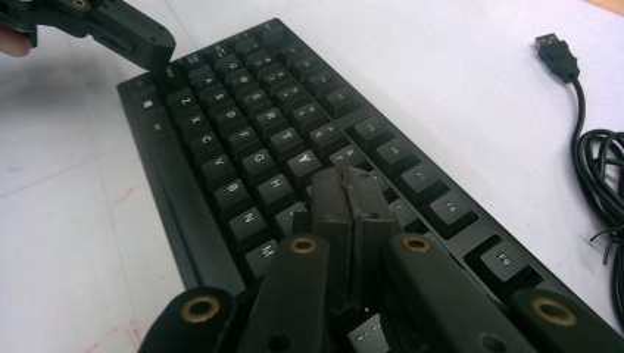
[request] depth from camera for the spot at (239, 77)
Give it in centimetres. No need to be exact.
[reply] 20 cm
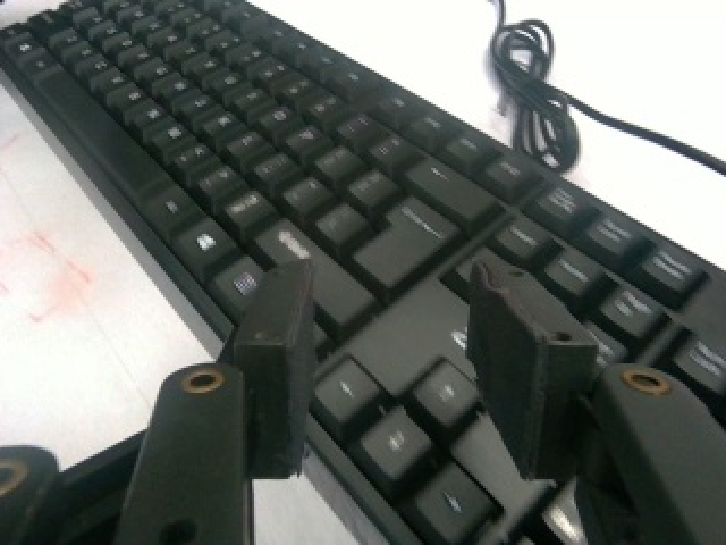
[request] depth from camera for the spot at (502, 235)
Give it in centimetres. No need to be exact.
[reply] 16 cm
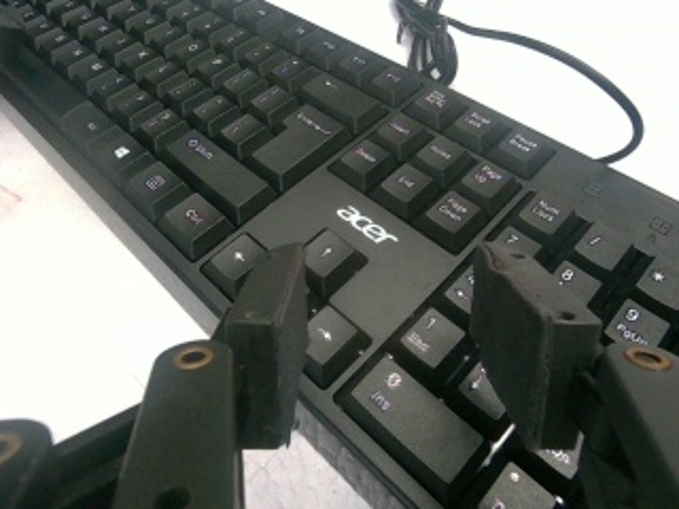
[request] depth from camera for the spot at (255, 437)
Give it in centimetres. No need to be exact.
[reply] 8 cm
